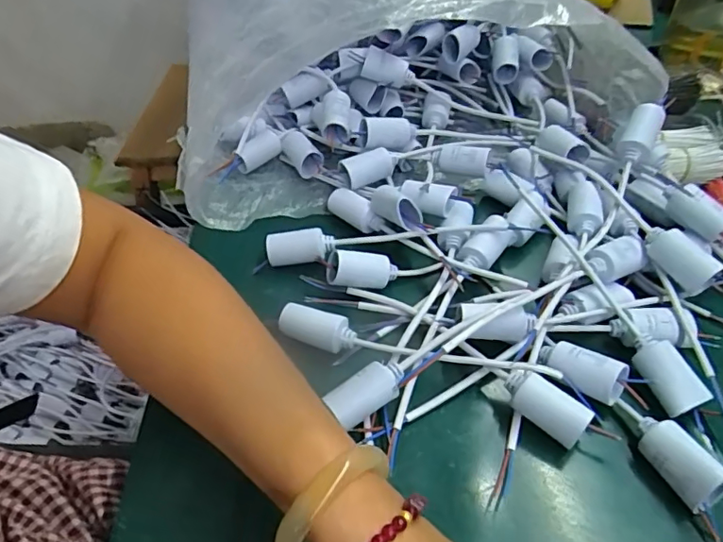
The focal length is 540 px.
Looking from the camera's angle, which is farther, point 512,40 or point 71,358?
point 71,358

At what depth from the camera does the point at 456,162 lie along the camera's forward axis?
0.488 m

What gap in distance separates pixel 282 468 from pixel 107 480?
0.886ft

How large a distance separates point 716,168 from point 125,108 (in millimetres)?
1582

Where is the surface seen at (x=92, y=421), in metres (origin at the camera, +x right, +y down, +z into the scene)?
(-0.387, 0.217, 0.783)

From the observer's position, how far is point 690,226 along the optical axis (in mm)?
416

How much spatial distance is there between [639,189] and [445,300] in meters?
0.199

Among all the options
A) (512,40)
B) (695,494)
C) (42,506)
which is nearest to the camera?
(695,494)

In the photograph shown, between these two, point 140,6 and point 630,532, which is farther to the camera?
point 140,6

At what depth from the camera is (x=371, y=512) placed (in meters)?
0.214

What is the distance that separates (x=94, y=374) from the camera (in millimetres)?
827

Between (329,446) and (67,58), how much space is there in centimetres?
169.6

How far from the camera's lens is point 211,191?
0.486m

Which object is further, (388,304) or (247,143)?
(247,143)

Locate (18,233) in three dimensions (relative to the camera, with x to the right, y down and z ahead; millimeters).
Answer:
(-159, -17, 251)

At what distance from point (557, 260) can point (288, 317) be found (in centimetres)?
20.2

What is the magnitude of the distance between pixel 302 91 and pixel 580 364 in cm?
36.5

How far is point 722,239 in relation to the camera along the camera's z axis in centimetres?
41.9

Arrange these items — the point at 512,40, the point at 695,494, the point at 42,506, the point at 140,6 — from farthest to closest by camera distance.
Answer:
the point at 140,6, the point at 512,40, the point at 42,506, the point at 695,494

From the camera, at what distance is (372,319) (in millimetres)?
402

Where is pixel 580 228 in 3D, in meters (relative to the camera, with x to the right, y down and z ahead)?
(0.169, -0.033, 0.420)

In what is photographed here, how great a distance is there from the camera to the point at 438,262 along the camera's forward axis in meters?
0.430

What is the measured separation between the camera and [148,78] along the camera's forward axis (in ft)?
5.131
